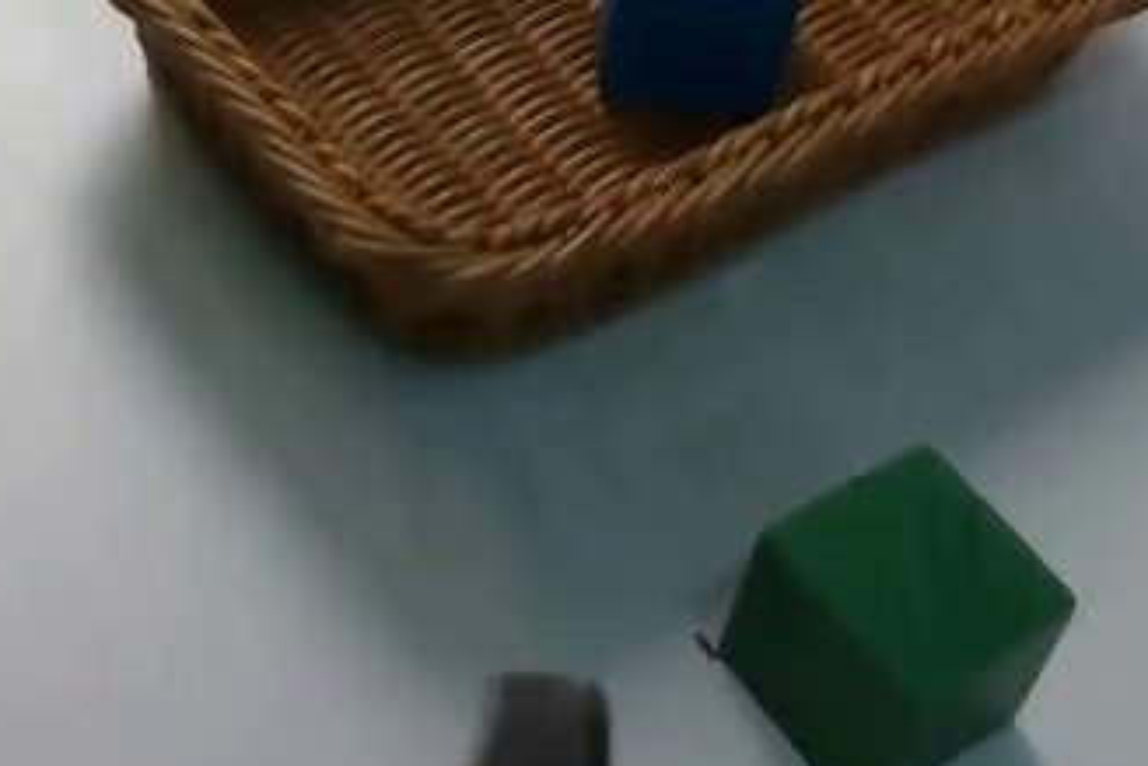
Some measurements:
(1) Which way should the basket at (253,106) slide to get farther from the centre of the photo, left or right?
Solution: left
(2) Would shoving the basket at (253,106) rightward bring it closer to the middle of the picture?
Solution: yes
